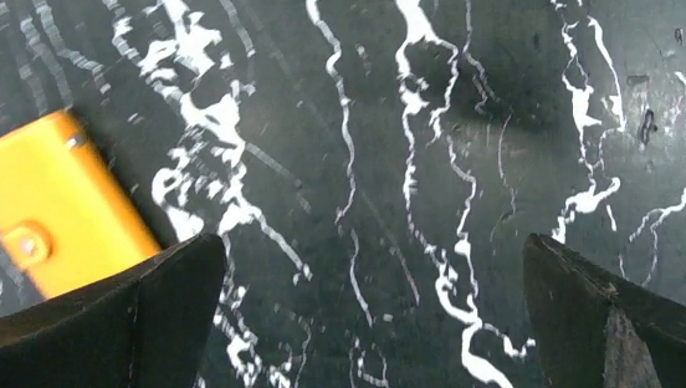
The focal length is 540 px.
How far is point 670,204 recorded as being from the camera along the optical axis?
0.199m

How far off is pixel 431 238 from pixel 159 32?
0.490 ft

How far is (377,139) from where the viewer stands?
228mm

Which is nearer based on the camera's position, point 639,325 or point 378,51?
point 639,325

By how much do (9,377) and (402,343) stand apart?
8.67 inches

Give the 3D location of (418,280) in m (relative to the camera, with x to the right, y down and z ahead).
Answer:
(0.036, 0.041, 0.253)

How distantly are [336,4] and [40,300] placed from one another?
0.883 feet

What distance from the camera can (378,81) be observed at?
0.217m

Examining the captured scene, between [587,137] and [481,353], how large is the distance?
4.73 inches

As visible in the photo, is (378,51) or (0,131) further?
(0,131)

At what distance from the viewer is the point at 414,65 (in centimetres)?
20.9

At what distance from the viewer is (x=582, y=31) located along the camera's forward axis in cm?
18.3

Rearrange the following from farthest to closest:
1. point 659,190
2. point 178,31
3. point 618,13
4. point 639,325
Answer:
point 178,31 → point 659,190 → point 618,13 → point 639,325

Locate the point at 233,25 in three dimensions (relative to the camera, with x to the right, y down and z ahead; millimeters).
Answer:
(-45, -70, 228)

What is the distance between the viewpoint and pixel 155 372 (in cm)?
11.3

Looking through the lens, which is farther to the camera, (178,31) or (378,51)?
(178,31)

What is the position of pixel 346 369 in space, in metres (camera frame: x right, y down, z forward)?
(0.003, 0.095, 0.294)

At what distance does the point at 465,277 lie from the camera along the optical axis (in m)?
0.244

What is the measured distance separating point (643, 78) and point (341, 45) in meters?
0.115

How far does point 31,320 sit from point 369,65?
0.155 metres

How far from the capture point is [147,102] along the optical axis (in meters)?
0.260

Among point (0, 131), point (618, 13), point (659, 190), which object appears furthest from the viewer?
point (0, 131)

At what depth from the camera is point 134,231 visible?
0.928ft
